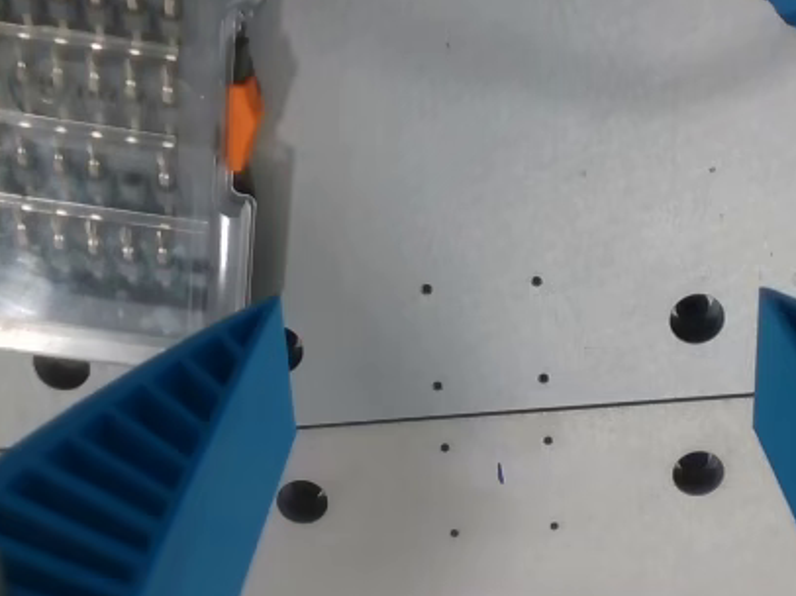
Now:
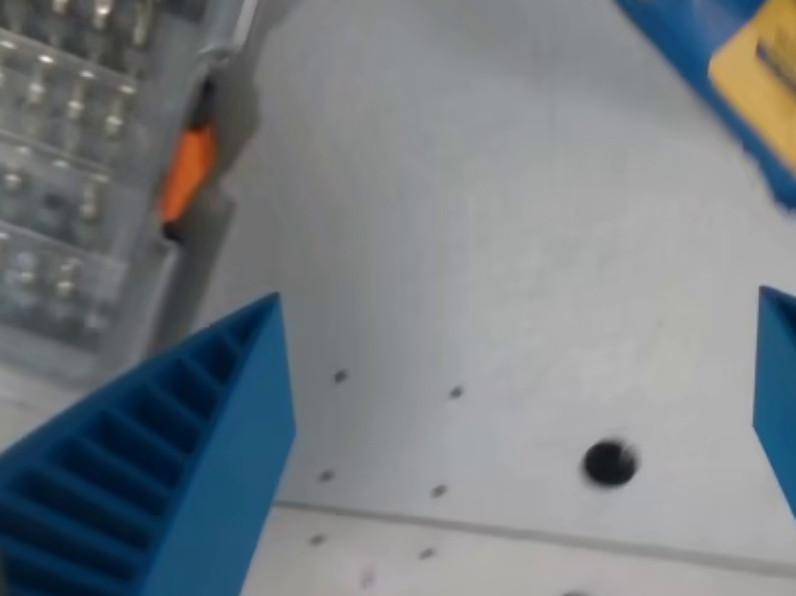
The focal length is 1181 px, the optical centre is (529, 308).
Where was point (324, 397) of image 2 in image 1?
[414, 313]
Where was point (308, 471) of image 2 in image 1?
[420, 384]
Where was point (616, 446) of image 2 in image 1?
[700, 298]
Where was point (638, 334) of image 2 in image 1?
[692, 187]
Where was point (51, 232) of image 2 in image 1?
[138, 206]
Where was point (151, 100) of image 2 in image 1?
[194, 64]
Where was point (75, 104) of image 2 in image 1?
[130, 83]
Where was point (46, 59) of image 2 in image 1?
[96, 47]
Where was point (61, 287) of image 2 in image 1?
[159, 254]
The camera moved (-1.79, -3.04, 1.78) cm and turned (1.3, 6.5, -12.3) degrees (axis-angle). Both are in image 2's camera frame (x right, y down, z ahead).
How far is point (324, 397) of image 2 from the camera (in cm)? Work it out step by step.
Same point in image 1: (414, 313)
Lens distortion: small
With the camera's turn undone = (414, 313) rotated by (-1.3, -6.5, 12.3) degrees = (276, 300)
Parallax in y = 300 − 397 = -97 px
Pixels from centre = 300 − 308 = -8 px
Depth = (focal length × move down − pixels from centre × move ahead) ÷ parallax = (1181 × (-3.04) − (-8) × 1.78) ÷ (-97) = (-3590.24 − (-14.24)) ÷ (-97) = -3576 ÷ (-97) = 36.9 cm
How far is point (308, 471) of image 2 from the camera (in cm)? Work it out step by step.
Same point in image 1: (420, 384)
Lens distortion: small
With the camera's turn undone = (420, 384) rotated by (-1.3, -6.5, 12.3) degrees = (267, 372)
Parallax in y = 372 − 471 = -99 px
Pixels from centre = 372 − 308 = 64 px
Depth = (focal length × move down − pixels from centre × move ahead) ÷ parallax = (1181 × (-3.04) − 64 × 1.78) ÷ (-99) = (-3590.24 − 113.92) ÷ (-99) = -3704.16 ÷ (-99) = 37.4 cm
